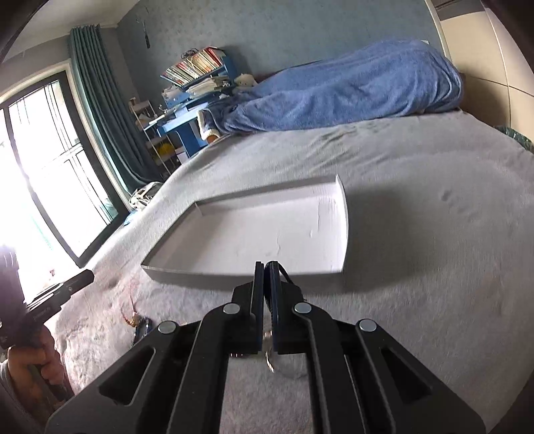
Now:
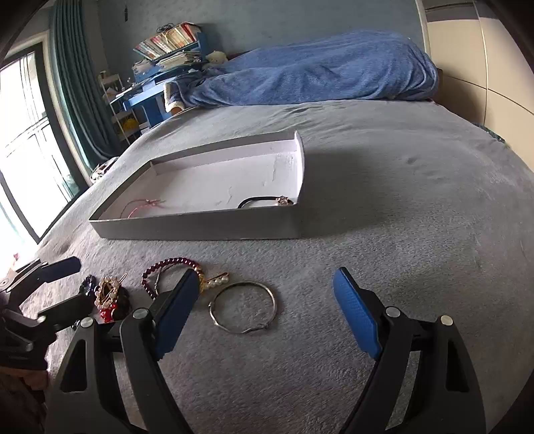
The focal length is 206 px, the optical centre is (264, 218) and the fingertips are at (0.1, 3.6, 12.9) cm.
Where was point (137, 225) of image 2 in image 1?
[193, 277]
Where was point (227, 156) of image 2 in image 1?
[271, 198]
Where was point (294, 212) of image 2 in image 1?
[341, 276]
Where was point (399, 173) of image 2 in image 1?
[435, 213]
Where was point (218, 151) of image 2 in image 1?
[262, 194]
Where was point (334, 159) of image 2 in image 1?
[374, 201]
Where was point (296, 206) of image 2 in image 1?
[343, 270]
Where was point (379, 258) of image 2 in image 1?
[411, 311]
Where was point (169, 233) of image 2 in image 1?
[225, 286]
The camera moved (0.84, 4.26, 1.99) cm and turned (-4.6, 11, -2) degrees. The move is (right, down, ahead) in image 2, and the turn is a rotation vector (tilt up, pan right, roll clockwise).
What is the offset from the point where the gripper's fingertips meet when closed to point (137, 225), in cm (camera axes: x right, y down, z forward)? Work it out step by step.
Match in image 1: (193, 277)
Lens distortion: too large to triangulate
Depth ≈ 19.6 cm
Right of the camera ≈ -14.0 cm
Down from the camera ≈ 0.7 cm
Offset = (right, down, depth) - fingertips = (-14.0, 0.7, 19.6) - (0.1, 3.6, 12.9) = (-14.1, -2.9, 6.7) cm
Would the fingertips close on that exact spot? no
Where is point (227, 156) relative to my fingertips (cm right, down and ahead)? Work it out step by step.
Match in image 1: (271, 198)
Lens distortion: too large to triangulate
Depth ≈ 33.2 cm
Right of the camera ≈ -6.2 cm
Down from the camera ≈ -10.6 cm
Offset = (right, down, depth) - fingertips = (-6.2, -10.6, 33.2) - (0.1, 3.6, 12.9) = (-6.3, -14.2, 20.3) cm
Would the fingertips close on that exact spot? no
